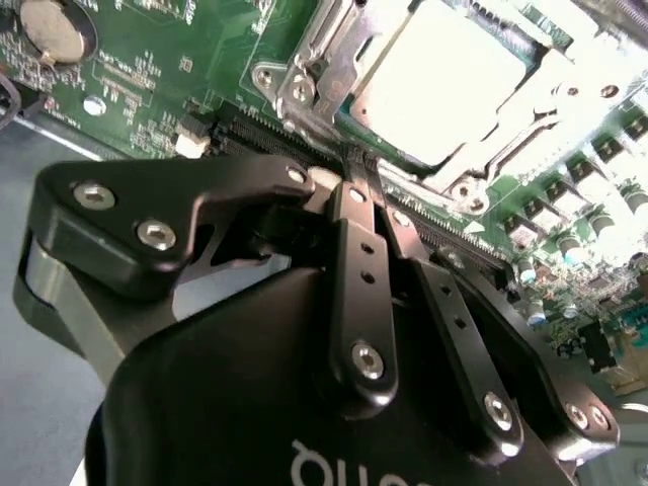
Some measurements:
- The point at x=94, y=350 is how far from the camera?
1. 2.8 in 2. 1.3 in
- 1
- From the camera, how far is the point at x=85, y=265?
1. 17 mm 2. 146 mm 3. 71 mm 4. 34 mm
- 3
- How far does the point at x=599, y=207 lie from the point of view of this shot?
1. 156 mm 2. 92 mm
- 1
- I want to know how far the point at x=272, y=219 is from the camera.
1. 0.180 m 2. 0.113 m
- 2
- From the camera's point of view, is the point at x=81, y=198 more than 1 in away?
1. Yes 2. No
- 1
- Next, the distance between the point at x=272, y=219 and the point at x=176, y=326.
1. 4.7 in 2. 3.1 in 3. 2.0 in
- 3
